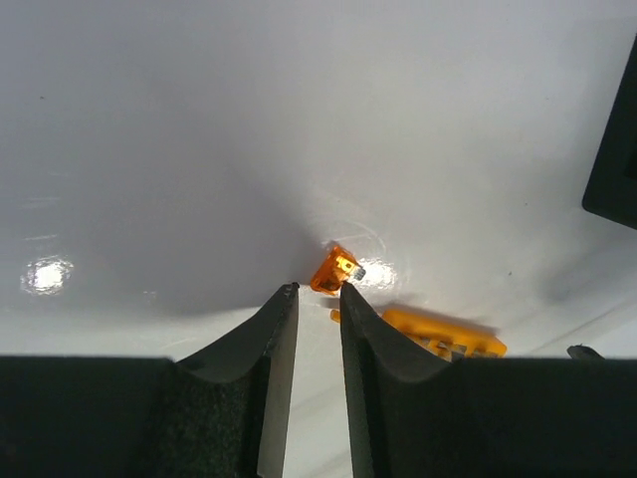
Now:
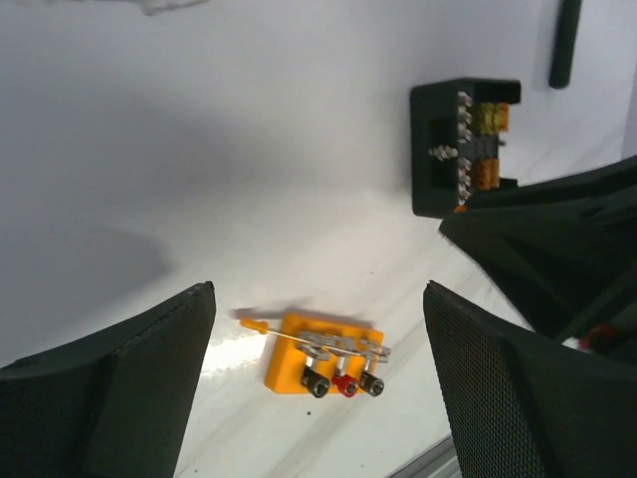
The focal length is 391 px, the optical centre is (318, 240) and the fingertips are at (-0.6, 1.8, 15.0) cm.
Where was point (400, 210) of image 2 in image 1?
[563, 205]
